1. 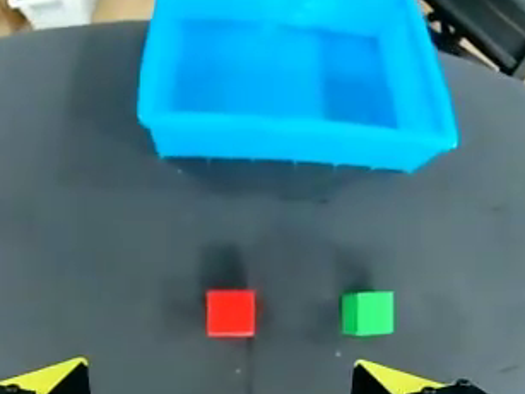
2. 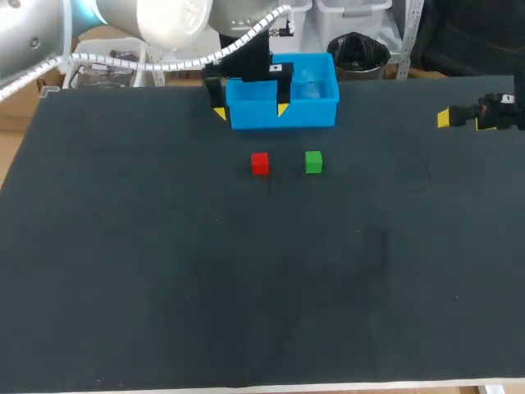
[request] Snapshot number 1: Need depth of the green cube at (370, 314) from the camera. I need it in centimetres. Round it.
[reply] ~23 centimetres.
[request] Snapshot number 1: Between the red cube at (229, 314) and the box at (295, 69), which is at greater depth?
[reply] The box.
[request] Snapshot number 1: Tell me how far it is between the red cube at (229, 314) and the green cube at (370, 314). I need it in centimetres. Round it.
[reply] ~10 centimetres.
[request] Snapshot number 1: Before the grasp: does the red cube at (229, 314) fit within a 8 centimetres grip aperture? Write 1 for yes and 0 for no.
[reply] 1
